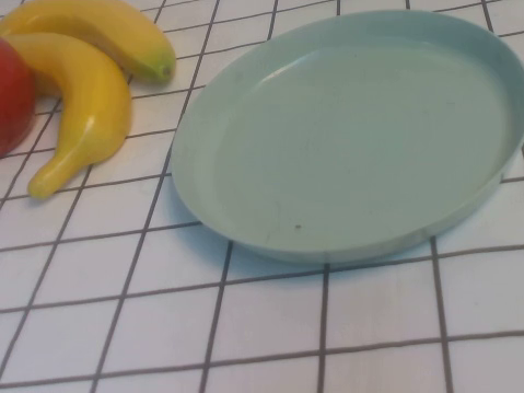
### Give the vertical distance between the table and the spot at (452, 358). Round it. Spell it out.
zero centimetres

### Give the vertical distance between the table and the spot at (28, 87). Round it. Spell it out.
two centimetres

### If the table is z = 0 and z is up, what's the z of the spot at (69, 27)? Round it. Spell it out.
three centimetres

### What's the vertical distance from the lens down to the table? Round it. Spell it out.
twenty-two centimetres

